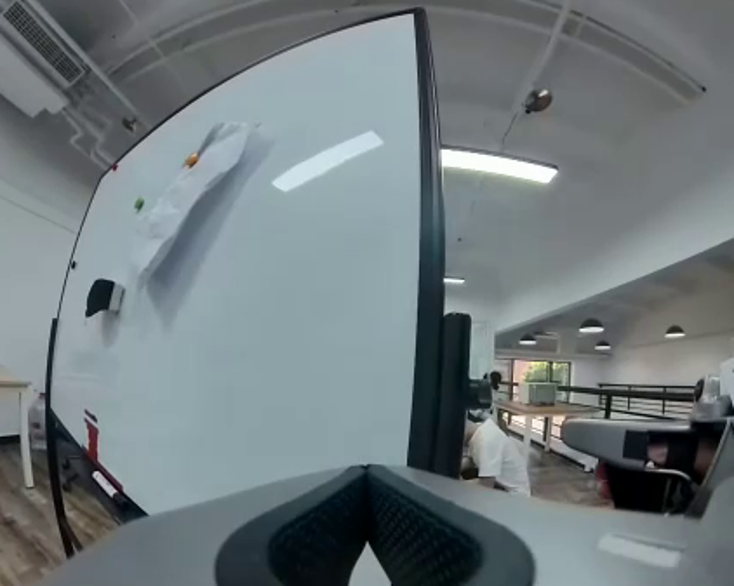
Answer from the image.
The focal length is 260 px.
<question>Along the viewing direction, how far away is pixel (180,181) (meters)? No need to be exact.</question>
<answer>Approximately 0.42 m.</answer>
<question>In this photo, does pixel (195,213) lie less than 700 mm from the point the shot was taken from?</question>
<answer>Yes</answer>
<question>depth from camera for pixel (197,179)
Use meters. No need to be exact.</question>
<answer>It's about 0.40 m away.</answer>
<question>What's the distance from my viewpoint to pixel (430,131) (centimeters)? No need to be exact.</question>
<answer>Close to 29 cm.</answer>
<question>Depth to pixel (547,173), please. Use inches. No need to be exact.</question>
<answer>81 in from the camera.</answer>
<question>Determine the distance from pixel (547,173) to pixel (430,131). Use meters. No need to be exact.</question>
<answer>Roughly 2.52 m.</answer>
